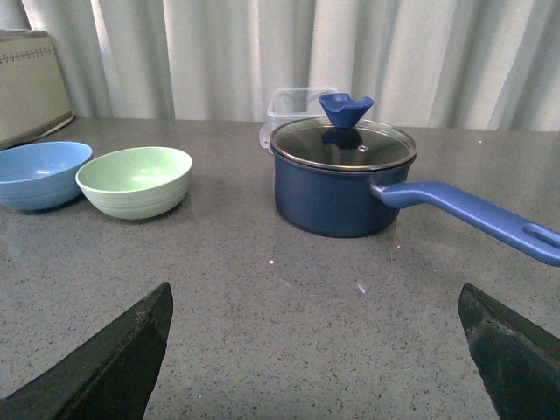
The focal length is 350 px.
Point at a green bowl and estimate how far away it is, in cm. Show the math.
Position in the image: (133, 194)
Edge pixels: (77, 183), (189, 183)
Apparent size = 189 - 77 = 112 px
Actual size ≈ 12.5 cm
Distance = focal length · actual size / apparent size = 350 · 12.5 / 112 = 39.1 cm
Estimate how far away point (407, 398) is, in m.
0.23
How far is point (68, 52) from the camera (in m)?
0.74
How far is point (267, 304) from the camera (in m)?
0.30
